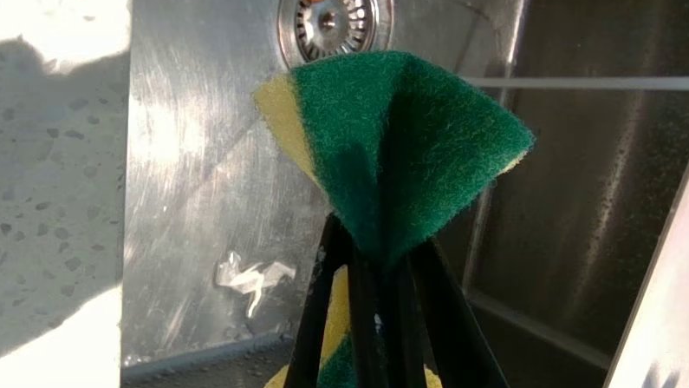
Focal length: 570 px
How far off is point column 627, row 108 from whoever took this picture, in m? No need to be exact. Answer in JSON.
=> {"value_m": 0.52}
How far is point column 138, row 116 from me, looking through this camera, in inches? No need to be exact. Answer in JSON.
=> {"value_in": 14}
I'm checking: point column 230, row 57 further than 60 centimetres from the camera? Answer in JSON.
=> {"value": false}
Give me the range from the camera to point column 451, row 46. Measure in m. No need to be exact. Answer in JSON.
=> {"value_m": 0.53}
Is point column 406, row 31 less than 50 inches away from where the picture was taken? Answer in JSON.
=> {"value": true}
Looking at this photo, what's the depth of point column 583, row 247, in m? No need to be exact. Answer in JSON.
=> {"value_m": 0.55}
